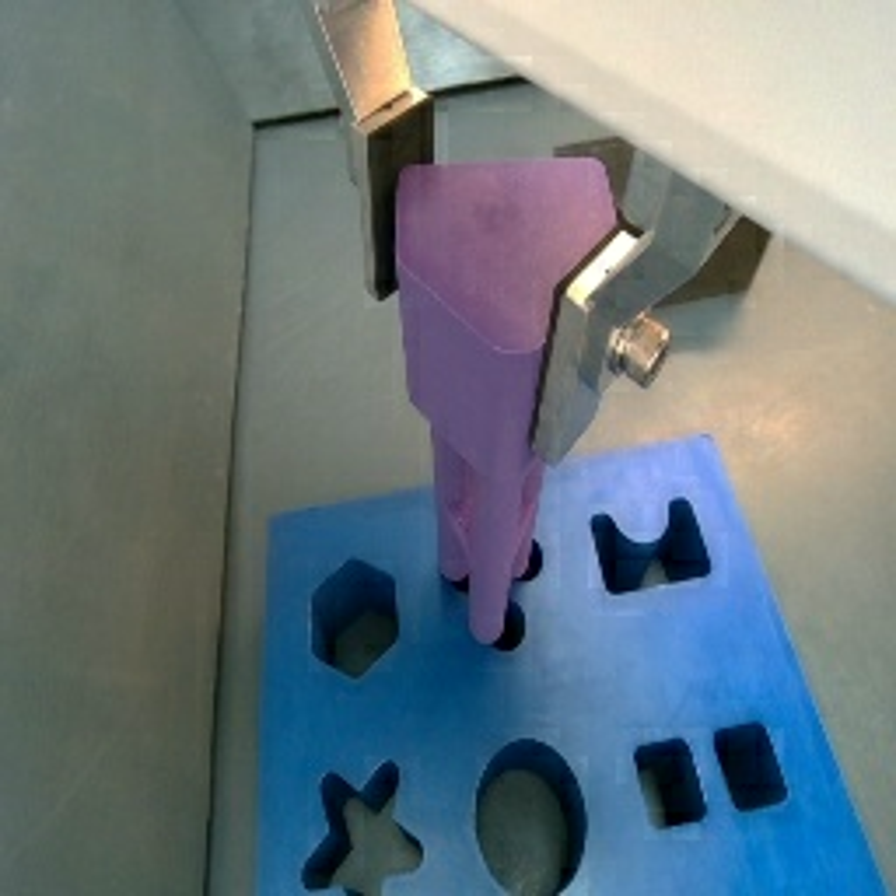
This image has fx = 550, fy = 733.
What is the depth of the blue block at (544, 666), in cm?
23.8
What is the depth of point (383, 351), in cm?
38.5
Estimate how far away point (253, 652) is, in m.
0.298
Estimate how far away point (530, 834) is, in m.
0.251
